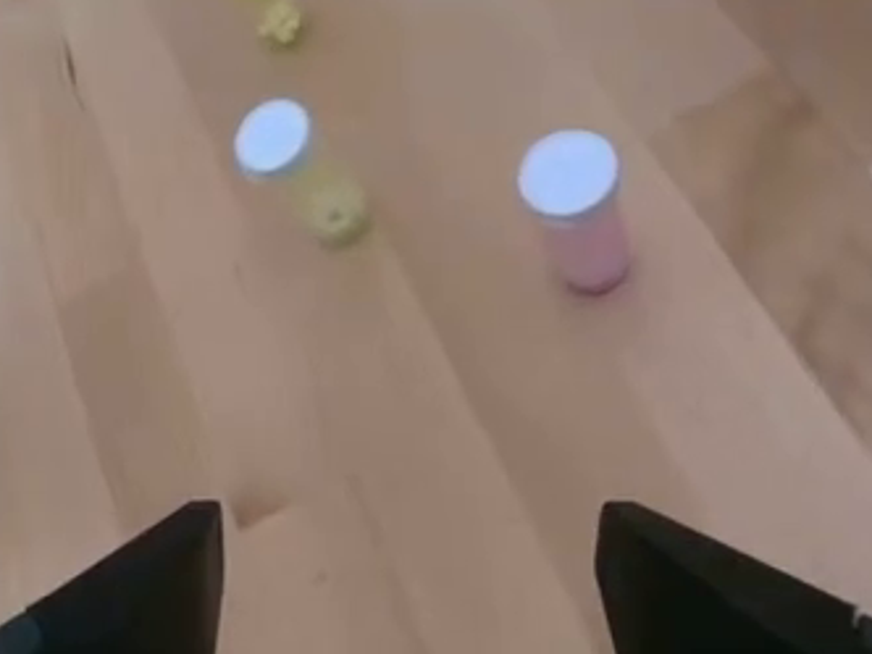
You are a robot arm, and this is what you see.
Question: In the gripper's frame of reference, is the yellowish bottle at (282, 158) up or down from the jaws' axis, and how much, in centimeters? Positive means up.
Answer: 3.1

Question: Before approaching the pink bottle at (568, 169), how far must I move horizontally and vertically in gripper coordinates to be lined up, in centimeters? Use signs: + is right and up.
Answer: [5.4, 3.2]

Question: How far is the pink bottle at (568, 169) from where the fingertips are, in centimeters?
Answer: 15.5

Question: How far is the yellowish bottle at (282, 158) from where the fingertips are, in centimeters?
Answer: 18.6

